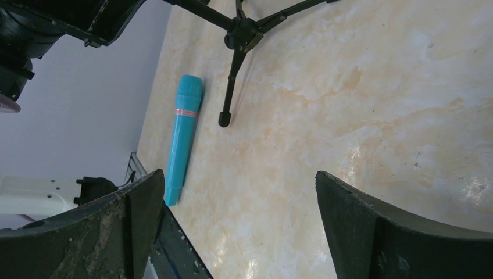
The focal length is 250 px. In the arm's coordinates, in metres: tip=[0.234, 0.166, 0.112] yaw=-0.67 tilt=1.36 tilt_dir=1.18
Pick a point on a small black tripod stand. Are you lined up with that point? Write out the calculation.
Small black tripod stand: at (247, 30)
Spot straight below the gripper: (340, 192)
Offset right in the image ≈ -0.067 m
Offset up in the image ≈ 0.196 m
Image right, in the arm's axes = (cos(yaw), sin(yaw)) = (cos(-0.67), sin(-0.67)) = (0.784, -0.621)
Image up, in the arm's axes = (-sin(yaw), cos(yaw)) = (0.621, 0.784)
Move = offset right × image right + offset up × image up = -0.067 × (0.784, -0.621) + 0.196 × (0.621, 0.784) = (0.069, 0.195) m
New position = tip + move = (0.234, 0.166) + (0.069, 0.195) = (0.303, 0.361) m
Length of the move = √(0.069² + 0.195²) = 0.207 m
Lined up (within 0.02 m)? 0.207 ≥ 0.02, so no
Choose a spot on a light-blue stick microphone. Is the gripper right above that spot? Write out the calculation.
Light-blue stick microphone: at (189, 92)
Spot straight below the gripper: (340, 192)
Offset right in the image ≈ -0.238 m
Offset up in the image ≈ 0.196 m
Image right, in the arm's axes = (cos(yaw), sin(yaw)) = (cos(-0.67), sin(-0.67)) = (0.784, -0.621)
Image up, in the arm's axes = (-sin(yaw), cos(yaw)) = (0.621, 0.784)
Move = offset right × image right + offset up × image up = -0.238 × (0.784, -0.621) + 0.196 × (0.621, 0.784) = (-0.065, 0.301) m
New position = tip + move = (0.234, 0.166) + (-0.065, 0.301) = (0.169, 0.467) m
Length of the move = √((-0.065)² + 0.301²) = 0.308 m
Lined up (within 0.02 m)? 0.308 ≥ 0.02, so no
